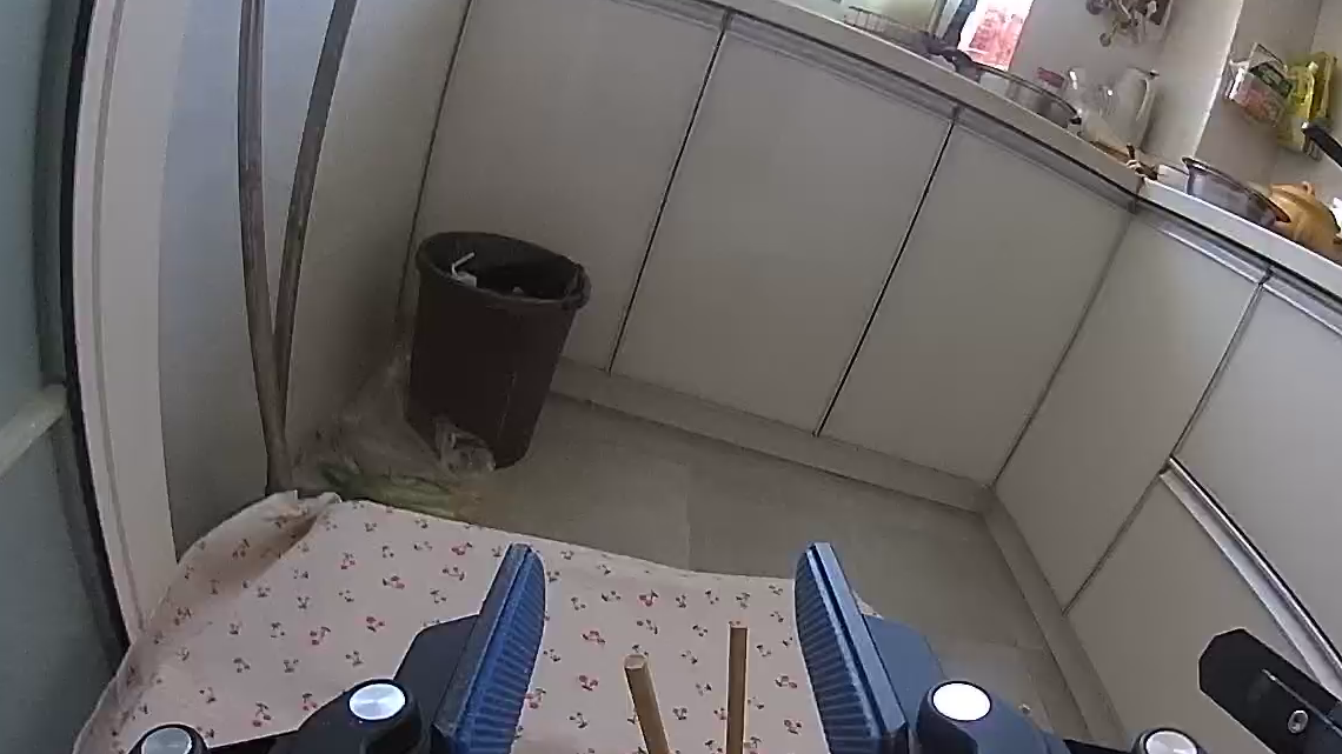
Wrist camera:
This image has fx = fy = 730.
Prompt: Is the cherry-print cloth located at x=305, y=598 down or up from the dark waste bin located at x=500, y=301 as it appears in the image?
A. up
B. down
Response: B

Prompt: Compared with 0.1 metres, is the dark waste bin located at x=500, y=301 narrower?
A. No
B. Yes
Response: A

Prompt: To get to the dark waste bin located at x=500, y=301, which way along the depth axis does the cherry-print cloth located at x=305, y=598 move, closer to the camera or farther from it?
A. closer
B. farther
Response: B

